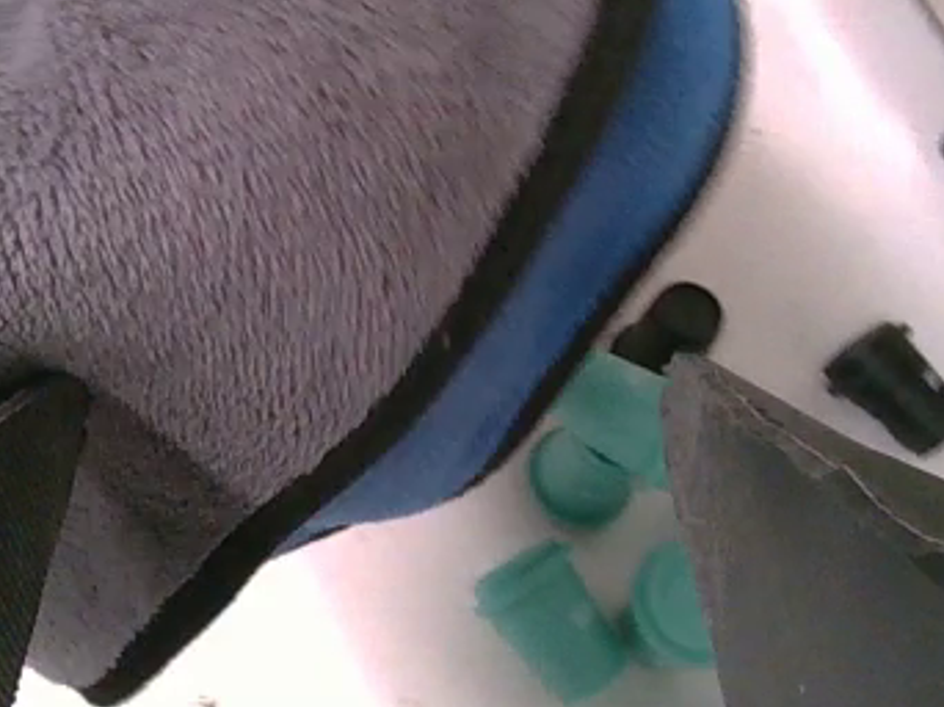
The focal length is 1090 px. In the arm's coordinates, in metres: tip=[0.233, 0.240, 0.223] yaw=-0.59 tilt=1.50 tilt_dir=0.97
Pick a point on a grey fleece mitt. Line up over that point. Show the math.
Grey fleece mitt: pixel (202, 169)
Spot straight below the gripper: (331, 392)
Gap right in the image ≈ -0.017 m
Gap up in the image ≈ 0.011 m
Image right, in the arm's axes = (cos(yaw), sin(yaw)) = (cos(-0.59), sin(-0.59)) = (0.831, -0.556)
Image up, in the arm's axes = (-sin(yaw), cos(yaw)) = (0.556, 0.831)
Move = gap right × image right + gap up × image up = -0.017 × (0.831, -0.556) + 0.011 × (0.556, 0.831) = (-0.008, 0.019) m
New position = tip + move = (0.233, 0.240) + (-0.008, 0.019) = (0.225, 0.259) m
Distance to move = √((-0.008)² + 0.019²) = 0.021 m
Already lined up (within 0.02 m)? 0.021 ≥ 0.02, so no
